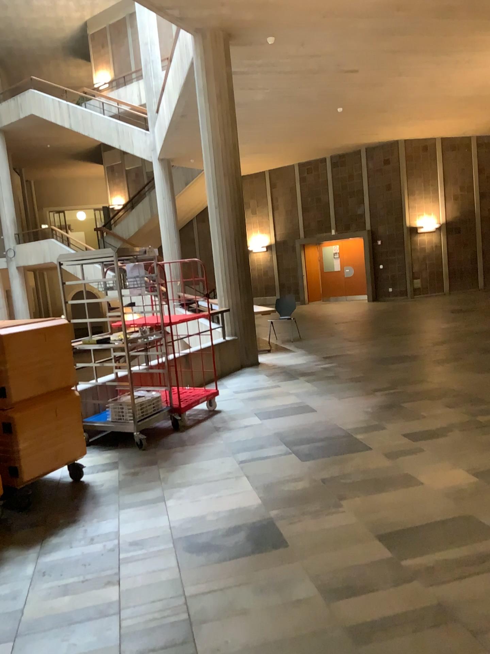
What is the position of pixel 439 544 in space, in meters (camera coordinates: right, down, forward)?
(1.00, 1.13, 2.80)

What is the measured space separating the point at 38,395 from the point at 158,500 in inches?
43.7

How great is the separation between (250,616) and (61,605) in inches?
36.5

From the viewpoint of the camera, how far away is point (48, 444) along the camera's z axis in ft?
12.7

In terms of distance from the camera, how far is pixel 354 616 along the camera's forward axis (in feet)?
7.58

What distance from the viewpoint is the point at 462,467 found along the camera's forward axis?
3721 mm

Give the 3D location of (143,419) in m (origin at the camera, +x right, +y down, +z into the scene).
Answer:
(-0.95, 0.86, 4.98)

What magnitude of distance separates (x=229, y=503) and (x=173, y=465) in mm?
899

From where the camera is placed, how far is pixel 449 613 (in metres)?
2.28

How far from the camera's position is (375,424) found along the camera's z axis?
188 inches

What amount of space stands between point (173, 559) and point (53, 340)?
1.83m

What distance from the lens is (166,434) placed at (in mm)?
4953

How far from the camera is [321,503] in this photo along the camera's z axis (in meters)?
3.40

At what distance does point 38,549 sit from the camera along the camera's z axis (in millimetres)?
3152

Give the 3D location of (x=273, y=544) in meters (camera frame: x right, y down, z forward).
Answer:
(0.15, 1.19, 2.96)

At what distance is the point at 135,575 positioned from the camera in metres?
2.77
